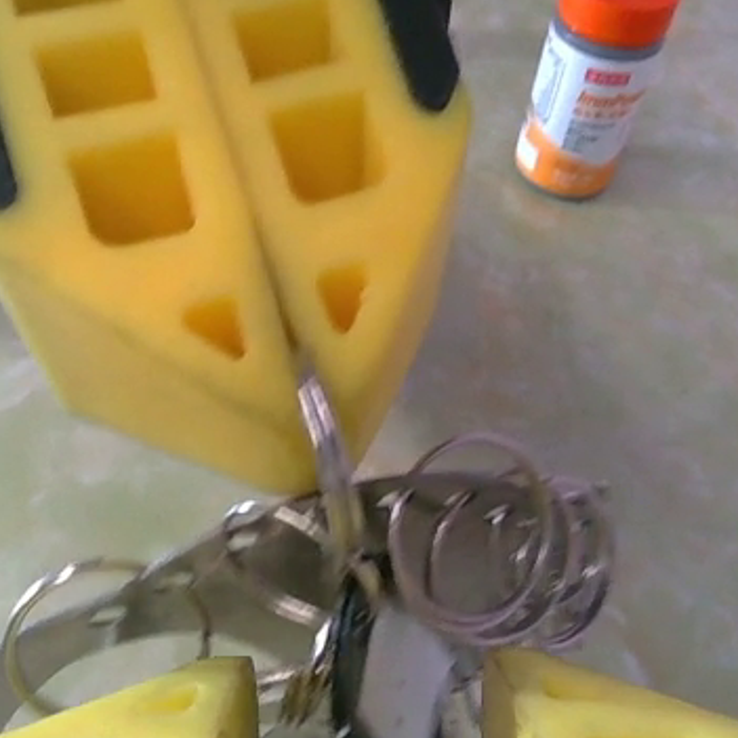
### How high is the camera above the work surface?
28.0 centimeters

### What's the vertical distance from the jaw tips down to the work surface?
18.4 centimeters

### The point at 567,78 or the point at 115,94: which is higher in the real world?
the point at 115,94

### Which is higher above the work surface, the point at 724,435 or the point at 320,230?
the point at 320,230

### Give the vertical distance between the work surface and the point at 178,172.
22.7 centimeters

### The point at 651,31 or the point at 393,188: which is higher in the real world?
the point at 393,188

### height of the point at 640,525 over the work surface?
0.0 centimeters

